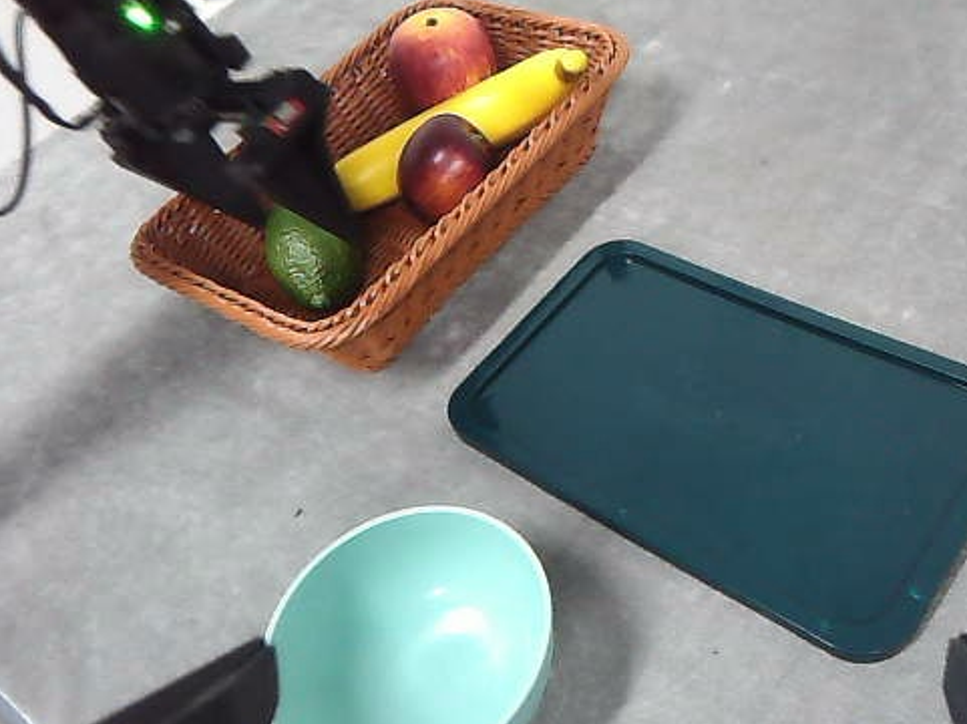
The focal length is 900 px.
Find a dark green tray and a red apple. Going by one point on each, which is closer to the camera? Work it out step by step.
Dark green tray: pixel (744, 439), depth ≈ 44.7 cm
Red apple: pixel (441, 55), depth ≈ 58.2 cm
Comparison: 44.7 < 58.2
Answer: dark green tray
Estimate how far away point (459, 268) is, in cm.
52.7
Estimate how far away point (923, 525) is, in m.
0.402
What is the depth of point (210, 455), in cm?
51.1
